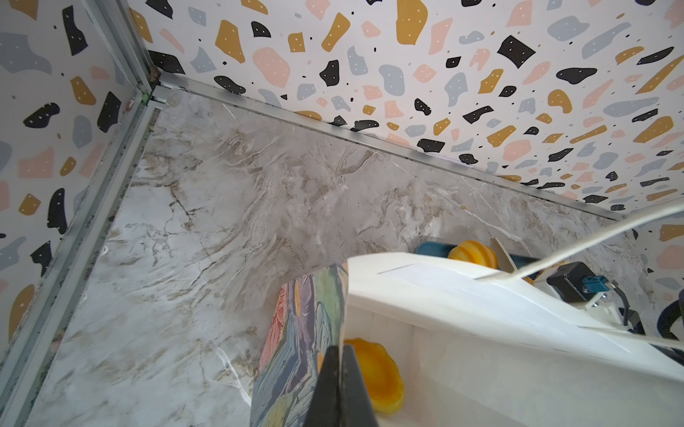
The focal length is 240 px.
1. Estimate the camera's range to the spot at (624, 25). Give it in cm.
29.8
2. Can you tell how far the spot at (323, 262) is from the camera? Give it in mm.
364
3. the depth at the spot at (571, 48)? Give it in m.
0.325
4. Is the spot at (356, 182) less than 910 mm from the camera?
yes
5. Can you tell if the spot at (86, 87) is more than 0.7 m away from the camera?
no
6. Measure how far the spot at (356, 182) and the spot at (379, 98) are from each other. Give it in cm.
14.1
